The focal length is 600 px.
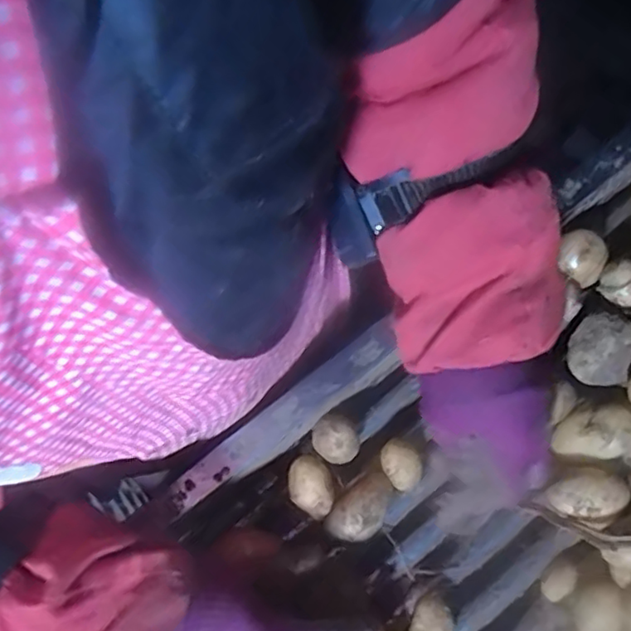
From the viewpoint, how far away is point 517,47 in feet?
1.010

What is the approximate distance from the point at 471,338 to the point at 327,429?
130 millimetres

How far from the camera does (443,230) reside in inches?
13.63

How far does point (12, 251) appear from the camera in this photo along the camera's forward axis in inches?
5.83

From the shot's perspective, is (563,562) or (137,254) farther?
(563,562)

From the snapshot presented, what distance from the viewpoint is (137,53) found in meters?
0.139

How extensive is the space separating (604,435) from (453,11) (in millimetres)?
304

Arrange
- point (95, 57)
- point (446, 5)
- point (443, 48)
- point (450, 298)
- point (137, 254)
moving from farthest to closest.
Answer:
1. point (450, 298)
2. point (443, 48)
3. point (446, 5)
4. point (137, 254)
5. point (95, 57)

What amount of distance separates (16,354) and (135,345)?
1.47 inches

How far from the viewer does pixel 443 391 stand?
0.399m

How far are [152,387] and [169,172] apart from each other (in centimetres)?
12.6

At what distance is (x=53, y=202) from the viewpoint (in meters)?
0.140

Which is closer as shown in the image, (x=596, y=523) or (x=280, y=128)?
(x=280, y=128)

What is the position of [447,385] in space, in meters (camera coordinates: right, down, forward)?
(0.087, 0.046, 0.399)

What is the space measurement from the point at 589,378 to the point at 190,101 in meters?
0.397

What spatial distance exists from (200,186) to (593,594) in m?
0.408

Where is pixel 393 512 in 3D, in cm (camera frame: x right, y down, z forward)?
(5.7, 14.4, 44.1)

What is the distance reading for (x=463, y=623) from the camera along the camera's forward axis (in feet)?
1.441

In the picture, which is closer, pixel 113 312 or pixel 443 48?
pixel 113 312

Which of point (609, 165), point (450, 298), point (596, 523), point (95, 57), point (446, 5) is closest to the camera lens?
point (95, 57)

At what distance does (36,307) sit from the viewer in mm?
171

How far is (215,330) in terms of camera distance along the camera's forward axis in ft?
0.727

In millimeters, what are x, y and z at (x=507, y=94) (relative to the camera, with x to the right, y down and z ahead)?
(101, -116, 312)
